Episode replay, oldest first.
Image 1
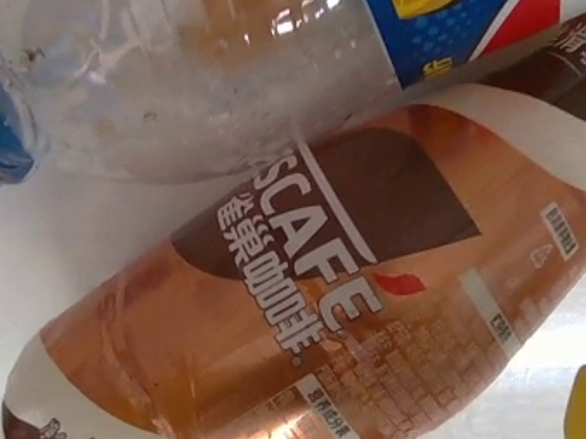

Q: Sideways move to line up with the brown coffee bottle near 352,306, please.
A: Right by 15 mm.
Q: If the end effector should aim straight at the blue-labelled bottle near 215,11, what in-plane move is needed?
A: Left by 7 mm, then up by 45 mm.
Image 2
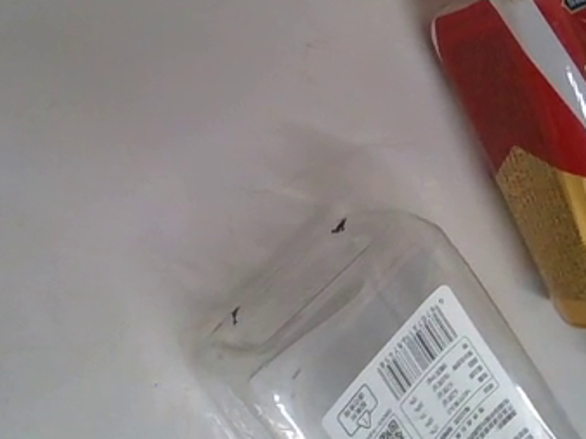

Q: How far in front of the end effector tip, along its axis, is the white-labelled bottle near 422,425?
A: 81 mm.
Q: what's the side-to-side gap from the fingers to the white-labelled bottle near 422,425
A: Right by 51 mm.
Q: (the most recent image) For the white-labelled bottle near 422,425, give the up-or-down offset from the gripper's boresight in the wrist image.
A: Down by 95 mm.
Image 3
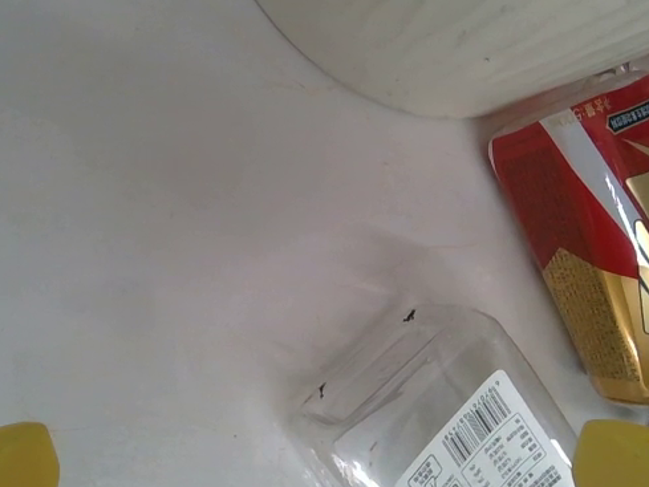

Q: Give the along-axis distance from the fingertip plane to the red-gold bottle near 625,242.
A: 126 mm.
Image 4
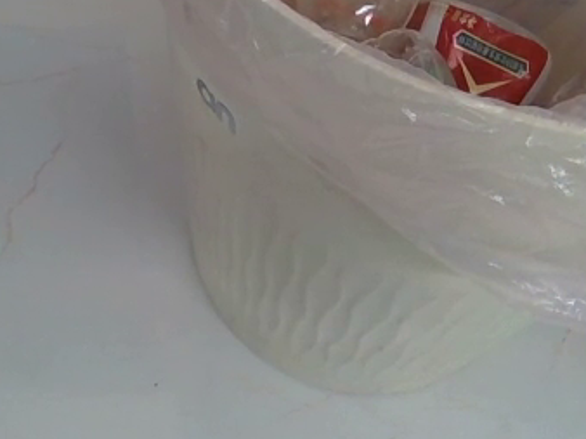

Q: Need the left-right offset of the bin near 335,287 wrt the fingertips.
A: Right by 31 mm.
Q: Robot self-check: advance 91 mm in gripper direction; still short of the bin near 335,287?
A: Yes.
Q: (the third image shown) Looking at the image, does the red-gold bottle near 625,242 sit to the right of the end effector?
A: Yes.
